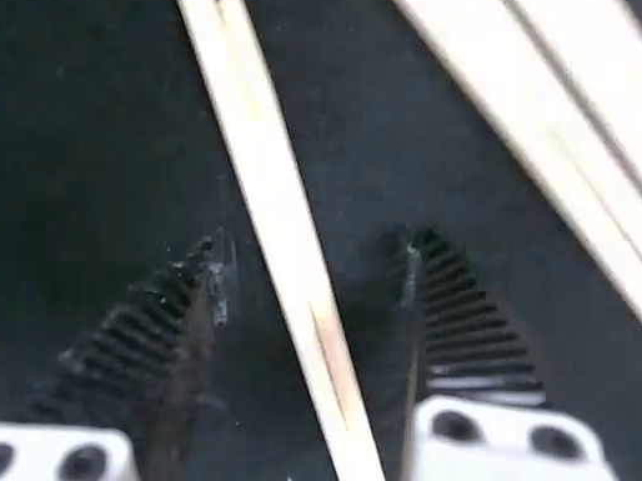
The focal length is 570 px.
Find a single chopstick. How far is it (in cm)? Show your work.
Pixel: (262, 163)
Edges: (240, 187), (297, 168)
Span in pixels = sqrt((297 - 240)**2 + (187 - 168)**2) = 60 px
Actual span ~ 1.3 cm
Distance from the camera = focal length * actual span / span in pixels = 570 * 1.3 / 60 = 12.3 cm
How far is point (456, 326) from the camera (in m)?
0.10
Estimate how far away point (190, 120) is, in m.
0.11
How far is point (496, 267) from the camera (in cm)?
13.0
